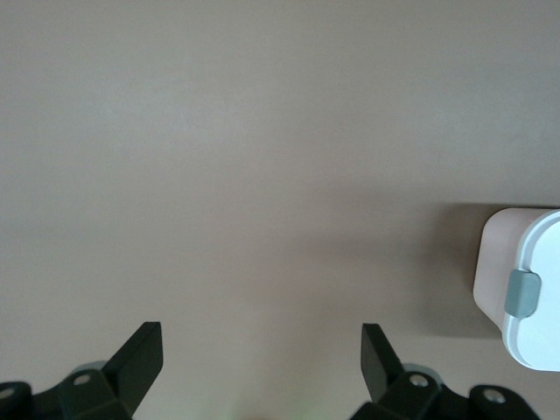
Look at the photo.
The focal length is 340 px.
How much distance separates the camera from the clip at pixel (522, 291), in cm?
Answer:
45.3 centimetres
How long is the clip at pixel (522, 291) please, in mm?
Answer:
66 millimetres
